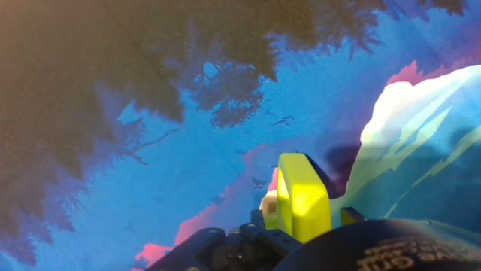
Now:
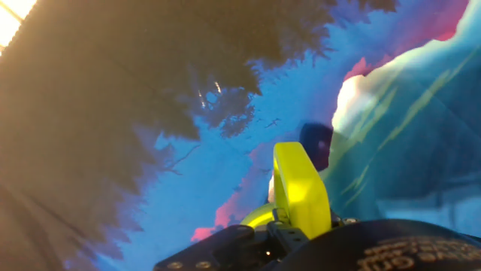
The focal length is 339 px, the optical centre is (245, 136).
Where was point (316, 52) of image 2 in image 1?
[357, 41]
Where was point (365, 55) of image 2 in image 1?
[417, 59]
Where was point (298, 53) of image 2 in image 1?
[334, 38]
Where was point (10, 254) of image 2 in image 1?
out of view
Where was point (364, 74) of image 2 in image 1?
[413, 83]
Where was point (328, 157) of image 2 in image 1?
[346, 182]
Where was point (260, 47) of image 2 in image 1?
[287, 19]
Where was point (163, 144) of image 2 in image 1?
[130, 118]
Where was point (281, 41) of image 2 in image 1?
[315, 18]
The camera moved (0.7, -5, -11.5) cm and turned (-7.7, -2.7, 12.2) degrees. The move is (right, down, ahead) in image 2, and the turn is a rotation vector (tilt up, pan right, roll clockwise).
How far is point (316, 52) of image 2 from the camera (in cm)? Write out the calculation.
Same point in image 1: (357, 41)
Lens distortion: small
With the camera's turn undone = (357, 41) rotated by (7.7, 2.7, -12.2) degrees = (352, -37)
Disparity in y = -37 - 52 = -89 px
Pixels from centre = -37 - 136 = -173 px
Depth = (focal length * move down - pixels from centre * move ahead) / disparity = (339 * (-5) - (-173) * (-11.5)) / (-89) = (-1695 - 1989.5) / (-89) = -3684.5 / (-89) = 41.4 cm
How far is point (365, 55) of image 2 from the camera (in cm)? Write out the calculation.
Same point in image 1: (417, 59)
Lens distortion: small
With the camera's turn undone = (417, 59) rotated by (7.7, 2.7, -12.2) degrees = (420, -33)
Disparity in y = -33 - 55 = -88 px
Pixels from centre = -33 - 136 = -169 px
Depth = (focal length * move down - pixels from centre * move ahead) / disparity = (339 * (-5) - (-169) * (-11.5)) / (-88) = (-1695 - 1943.5) / (-88) = -3638.5 / (-88) = 41.3 cm
